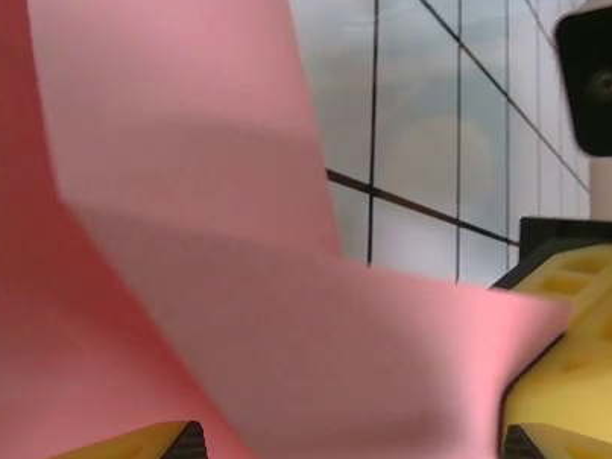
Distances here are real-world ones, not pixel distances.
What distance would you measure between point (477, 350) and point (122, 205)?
80mm

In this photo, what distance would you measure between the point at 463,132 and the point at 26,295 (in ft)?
0.860

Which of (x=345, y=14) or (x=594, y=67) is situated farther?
(x=345, y=14)

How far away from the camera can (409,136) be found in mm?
264

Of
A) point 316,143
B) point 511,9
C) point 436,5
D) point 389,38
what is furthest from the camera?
point 511,9

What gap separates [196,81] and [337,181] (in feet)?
0.239

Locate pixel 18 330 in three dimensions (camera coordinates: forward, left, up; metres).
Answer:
(0.112, 0.052, -0.018)

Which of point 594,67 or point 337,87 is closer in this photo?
point 594,67

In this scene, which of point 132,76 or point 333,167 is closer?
point 132,76

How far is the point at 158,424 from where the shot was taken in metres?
0.090

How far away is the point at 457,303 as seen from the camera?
9.6cm

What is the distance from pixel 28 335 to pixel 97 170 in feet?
0.116

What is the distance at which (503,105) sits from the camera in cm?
40.0

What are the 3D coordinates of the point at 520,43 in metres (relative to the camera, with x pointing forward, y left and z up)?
(0.444, -0.162, 0.141)

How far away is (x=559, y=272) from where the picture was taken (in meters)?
0.138

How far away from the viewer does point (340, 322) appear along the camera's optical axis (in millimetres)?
92

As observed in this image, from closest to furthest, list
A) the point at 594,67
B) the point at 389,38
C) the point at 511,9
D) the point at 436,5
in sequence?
1. the point at 594,67
2. the point at 389,38
3. the point at 436,5
4. the point at 511,9

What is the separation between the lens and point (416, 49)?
0.273 meters

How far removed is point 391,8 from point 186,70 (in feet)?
0.436

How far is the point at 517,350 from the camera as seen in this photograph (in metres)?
0.104

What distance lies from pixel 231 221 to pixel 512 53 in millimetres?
336

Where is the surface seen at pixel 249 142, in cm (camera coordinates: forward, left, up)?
(17.0, 1.5, 2.4)

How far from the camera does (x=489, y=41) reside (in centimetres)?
37.6
